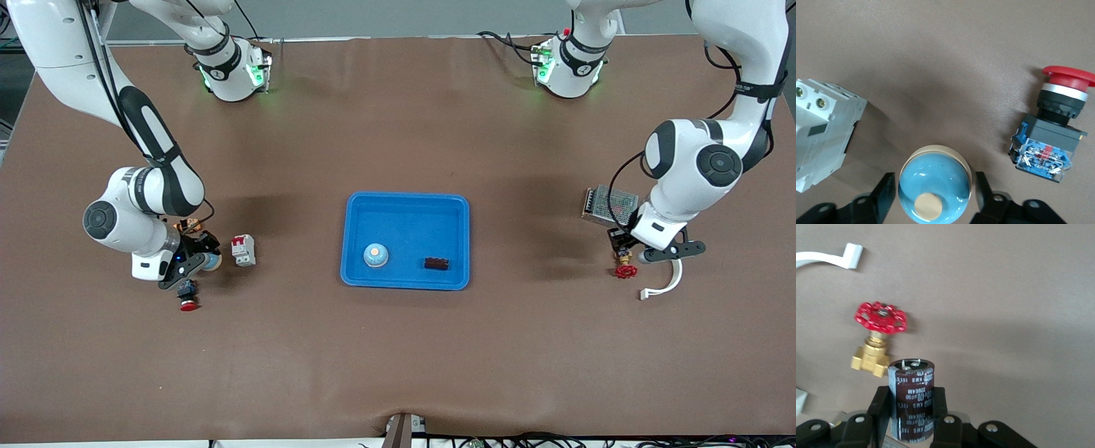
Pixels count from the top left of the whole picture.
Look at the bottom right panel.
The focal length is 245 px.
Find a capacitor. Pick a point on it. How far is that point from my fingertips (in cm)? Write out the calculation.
Where the fingertips would meet: pixel (910, 409), depth ≈ 16.4 cm
Capacitor: pixel (911, 397), depth ≈ 14.5 cm
Forward = object depth - fingertip depth = 14.5 - 16.4 = -1.9 cm
Right of the fingertips ≈ 0.2 cm
Down from the fingertips ≈ -1.4 cm
Straight-line distance = sqrt(forward^2 + right^2 + down^2) = sqrt((-1.9)^2 + 0.2^2 + (-1.4)^2) = 2.4 cm
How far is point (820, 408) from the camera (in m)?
0.277
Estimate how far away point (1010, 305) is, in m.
0.260
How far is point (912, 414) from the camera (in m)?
0.147
